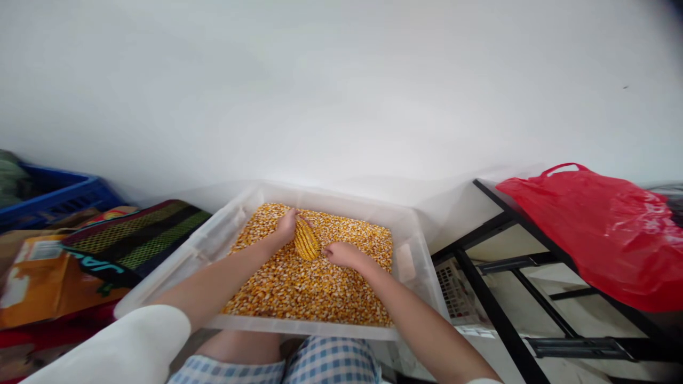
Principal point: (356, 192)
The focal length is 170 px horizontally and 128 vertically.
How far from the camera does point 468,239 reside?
0.50 metres

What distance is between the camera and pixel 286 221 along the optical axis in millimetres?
432

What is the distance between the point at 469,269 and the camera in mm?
461

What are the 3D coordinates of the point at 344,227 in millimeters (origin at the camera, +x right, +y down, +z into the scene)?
(-40, 153, 558)

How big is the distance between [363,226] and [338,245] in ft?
0.63

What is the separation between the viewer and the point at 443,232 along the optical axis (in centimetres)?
68.3

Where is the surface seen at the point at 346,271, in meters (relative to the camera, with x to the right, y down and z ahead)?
(-0.028, 0.290, 0.465)

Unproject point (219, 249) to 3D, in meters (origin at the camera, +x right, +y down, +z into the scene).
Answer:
(-0.314, 0.175, 0.387)

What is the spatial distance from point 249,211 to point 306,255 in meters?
0.23

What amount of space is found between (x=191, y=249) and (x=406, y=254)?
1.593 feet

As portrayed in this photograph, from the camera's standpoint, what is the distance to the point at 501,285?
2.599 ft

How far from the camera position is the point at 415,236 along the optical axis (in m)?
0.46

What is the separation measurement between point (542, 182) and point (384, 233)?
1.436ft

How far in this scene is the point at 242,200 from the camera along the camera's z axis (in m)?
0.41

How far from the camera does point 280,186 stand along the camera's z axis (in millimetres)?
503

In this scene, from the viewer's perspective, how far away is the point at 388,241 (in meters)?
0.58

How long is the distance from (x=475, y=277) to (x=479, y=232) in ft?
0.50

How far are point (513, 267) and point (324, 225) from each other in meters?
0.51
